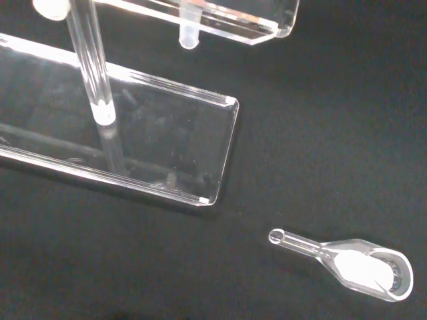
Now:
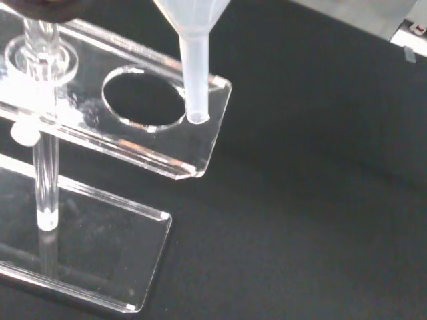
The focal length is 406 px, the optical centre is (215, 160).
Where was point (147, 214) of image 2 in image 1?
[210, 100]
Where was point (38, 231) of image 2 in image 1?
[96, 126]
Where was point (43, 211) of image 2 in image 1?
[96, 104]
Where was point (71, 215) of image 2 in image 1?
[129, 106]
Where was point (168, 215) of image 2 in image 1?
[234, 100]
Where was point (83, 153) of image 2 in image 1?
[131, 35]
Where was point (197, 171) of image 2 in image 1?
[281, 28]
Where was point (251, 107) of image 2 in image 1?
out of view
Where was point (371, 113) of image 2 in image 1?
out of view
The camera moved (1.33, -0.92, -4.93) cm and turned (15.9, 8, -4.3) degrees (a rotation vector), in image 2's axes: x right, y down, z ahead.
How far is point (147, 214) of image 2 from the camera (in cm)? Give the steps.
Same point in image 1: (210, 100)
Lens distortion: small
With the camera's turn undone = (210, 100) rotated by (-15.9, -8, 4.3) degrees = (153, 211)
Disparity in x = 153 - 147 = 6 px, too small to triangulate
Estimated depth ≈ 39.1 cm
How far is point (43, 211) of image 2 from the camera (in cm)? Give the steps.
Same point in image 1: (96, 104)
Lens distortion: small
With the camera's turn undone = (96, 104) rotated by (-15.9, -8, 4.3) degrees = (32, 206)
Disparity in x = 32 - 43 = -11 px
Pixels from centre = 32 - 215 = -183 px
Depth = (focal length × move right - pixels from centre × move ahead) / disparity = (406 × 1.33 - (-183) × (-4.93)) / (-11) = (539.98 - 902.19) / (-11) = -362.21 / (-11) = 32.9 cm
